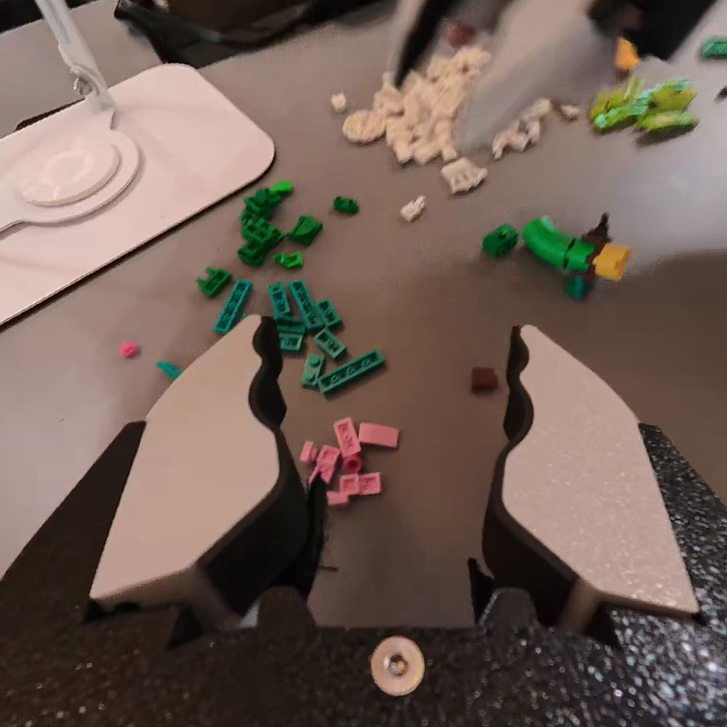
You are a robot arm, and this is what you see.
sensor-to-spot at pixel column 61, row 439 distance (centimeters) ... 22
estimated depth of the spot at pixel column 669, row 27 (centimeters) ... 14
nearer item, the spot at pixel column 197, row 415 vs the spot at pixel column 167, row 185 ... spot at pixel column 197, row 415
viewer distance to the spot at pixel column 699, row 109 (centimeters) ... 26
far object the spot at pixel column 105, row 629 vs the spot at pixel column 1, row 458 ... spot at pixel column 1, row 458
